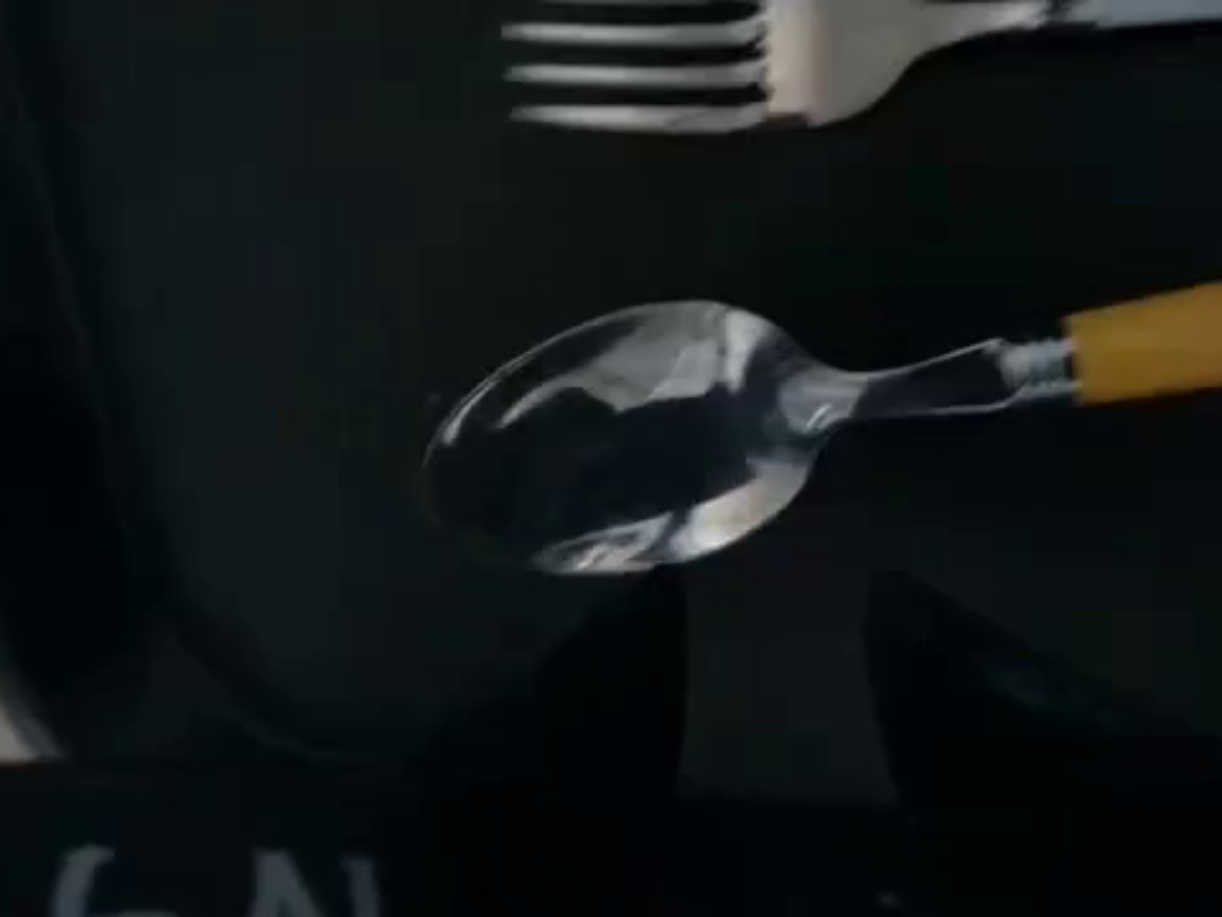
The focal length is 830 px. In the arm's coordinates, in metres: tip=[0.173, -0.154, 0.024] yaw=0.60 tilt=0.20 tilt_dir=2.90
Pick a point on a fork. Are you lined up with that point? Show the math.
Fork: at (833, 49)
Going straight down, the gripper lands at: (799, 523)
Error right in the image ≈ 0.005 m
Error up in the image ≈ 0.078 m
Image right, in the arm's axes = (cos(yaw), sin(yaw)) = (cos(0.60), sin(0.60)) = (0.825, 0.565)
Image up, in the arm's axes = (-sin(yaw), cos(yaw)) = (-0.565, 0.825)
Move = error right * image right + error up * image up = 0.005 * (0.825, 0.565) + 0.078 * (-0.565, 0.825) = (-0.040, 0.067) m
New position = tip + move = (0.173, -0.154) + (-0.040, 0.067) = (0.133, -0.087) m
Distance to move = sqrt((-0.040)^2 + 0.067^2) = 0.078 m
Lined up (within 0.02 m)? 0.078 >= 0.02, so no
